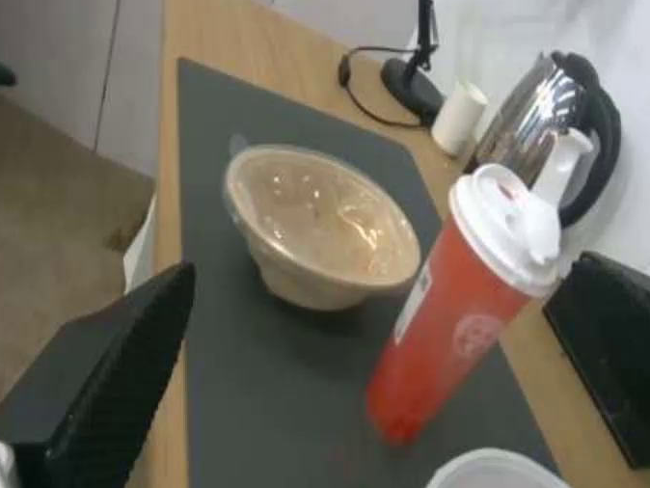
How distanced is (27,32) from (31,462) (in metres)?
1.67

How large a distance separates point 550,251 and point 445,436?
207 millimetres

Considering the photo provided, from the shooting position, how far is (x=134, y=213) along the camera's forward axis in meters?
1.51

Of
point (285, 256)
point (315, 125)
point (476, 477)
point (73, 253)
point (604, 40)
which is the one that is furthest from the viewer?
point (73, 253)

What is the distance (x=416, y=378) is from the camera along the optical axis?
39.2 cm

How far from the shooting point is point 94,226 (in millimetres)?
1413

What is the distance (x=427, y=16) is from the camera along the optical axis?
3.135ft

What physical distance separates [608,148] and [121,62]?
1334 mm

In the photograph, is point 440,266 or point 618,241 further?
point 618,241

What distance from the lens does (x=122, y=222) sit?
147.4 centimetres

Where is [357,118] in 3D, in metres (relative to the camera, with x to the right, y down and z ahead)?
(0.056, -0.162, 0.796)

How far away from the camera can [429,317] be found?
365 mm

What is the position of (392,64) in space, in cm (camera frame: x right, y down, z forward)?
(14.7, -29.0, 99.2)

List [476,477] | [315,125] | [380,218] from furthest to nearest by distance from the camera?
[315,125], [380,218], [476,477]

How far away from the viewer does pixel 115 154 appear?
161.2cm

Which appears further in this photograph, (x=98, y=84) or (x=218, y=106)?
(x=98, y=84)

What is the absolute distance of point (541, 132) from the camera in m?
0.76

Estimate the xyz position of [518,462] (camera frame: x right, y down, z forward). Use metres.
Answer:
(0.146, 0.124, 0.349)

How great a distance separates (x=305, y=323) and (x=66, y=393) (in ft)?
1.28

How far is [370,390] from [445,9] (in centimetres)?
105.2

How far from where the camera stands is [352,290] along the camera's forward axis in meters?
0.42

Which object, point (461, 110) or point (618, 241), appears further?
point (461, 110)

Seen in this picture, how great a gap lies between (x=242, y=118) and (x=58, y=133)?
1.22 m
